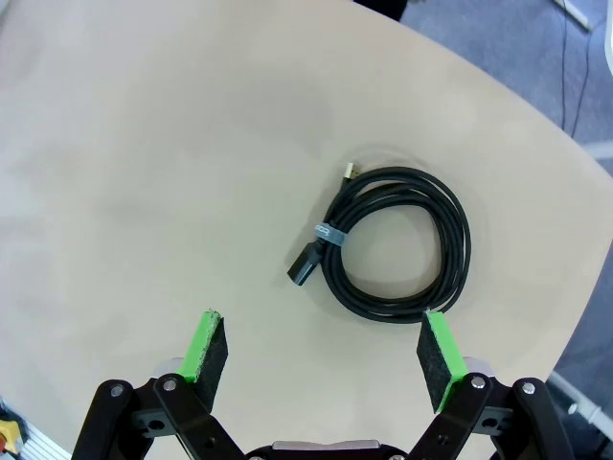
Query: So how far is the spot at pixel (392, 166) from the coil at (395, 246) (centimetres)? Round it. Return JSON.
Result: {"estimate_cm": 7}
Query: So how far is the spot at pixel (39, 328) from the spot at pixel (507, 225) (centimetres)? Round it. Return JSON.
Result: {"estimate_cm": 48}
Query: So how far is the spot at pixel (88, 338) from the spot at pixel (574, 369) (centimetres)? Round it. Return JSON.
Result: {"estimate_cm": 168}
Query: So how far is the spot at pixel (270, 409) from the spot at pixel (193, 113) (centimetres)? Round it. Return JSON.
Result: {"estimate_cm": 27}
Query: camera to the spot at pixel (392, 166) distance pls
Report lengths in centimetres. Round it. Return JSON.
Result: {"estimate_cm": 27}
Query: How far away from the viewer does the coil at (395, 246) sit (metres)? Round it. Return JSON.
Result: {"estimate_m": 0.28}
